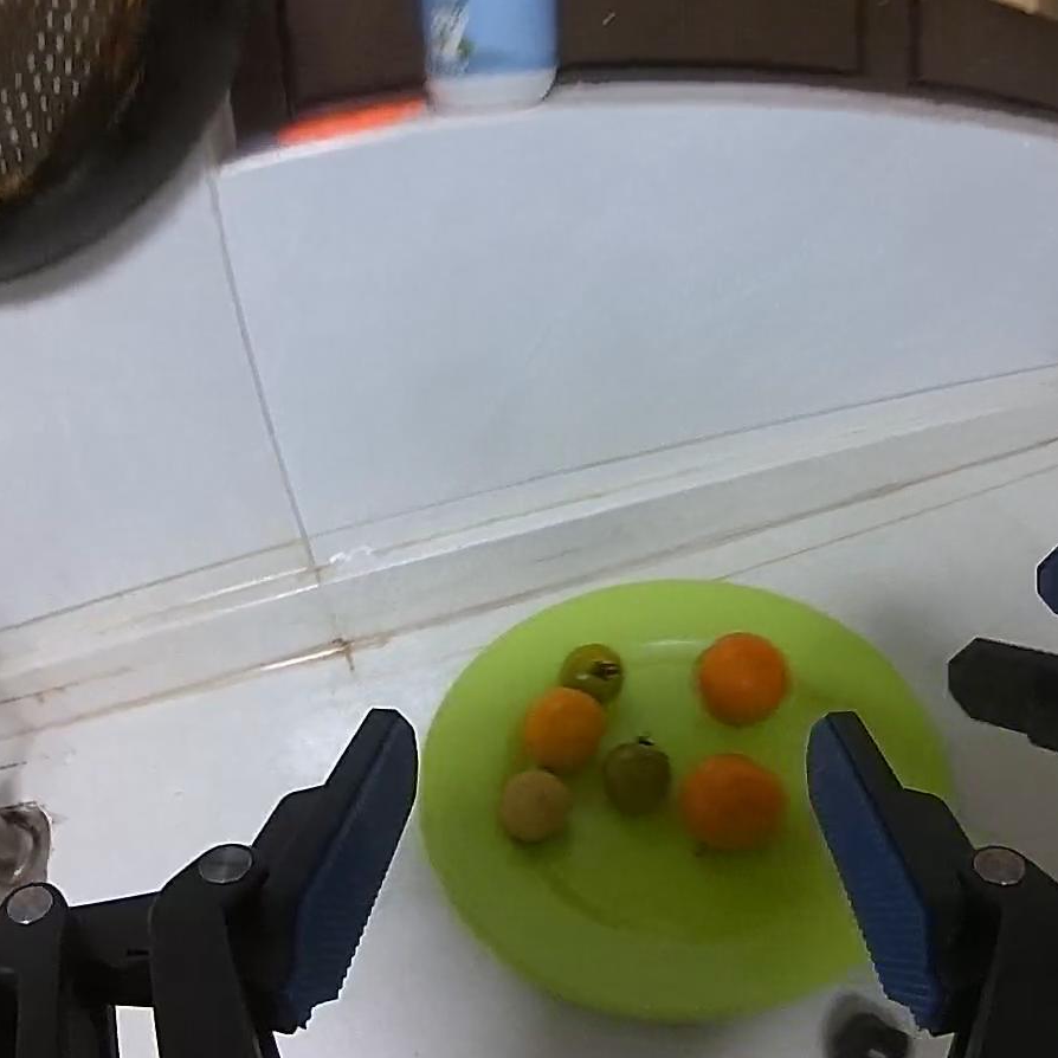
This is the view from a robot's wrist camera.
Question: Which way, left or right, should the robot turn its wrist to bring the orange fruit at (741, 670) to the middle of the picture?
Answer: right

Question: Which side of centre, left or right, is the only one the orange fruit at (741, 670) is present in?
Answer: right

